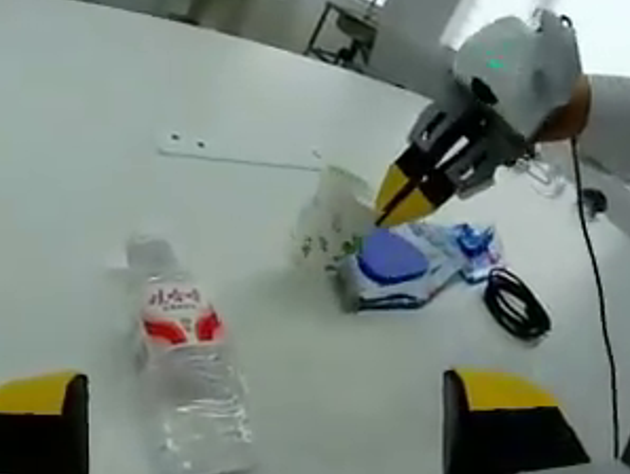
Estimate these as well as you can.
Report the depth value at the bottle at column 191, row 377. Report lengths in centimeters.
22.6
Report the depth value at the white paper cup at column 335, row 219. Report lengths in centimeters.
35.2
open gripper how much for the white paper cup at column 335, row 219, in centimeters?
5.4
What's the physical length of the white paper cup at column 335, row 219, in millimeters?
84
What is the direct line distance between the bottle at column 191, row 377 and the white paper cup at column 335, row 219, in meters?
0.176
